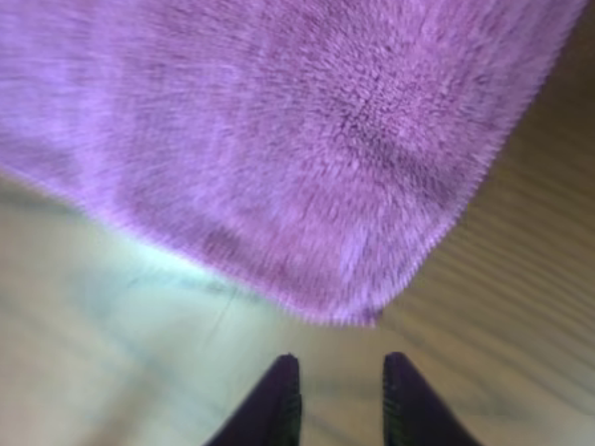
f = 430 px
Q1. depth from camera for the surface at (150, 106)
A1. Around 0.154 m

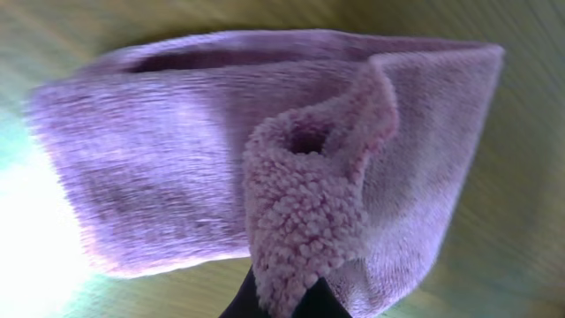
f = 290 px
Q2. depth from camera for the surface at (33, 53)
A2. Around 0.107 m

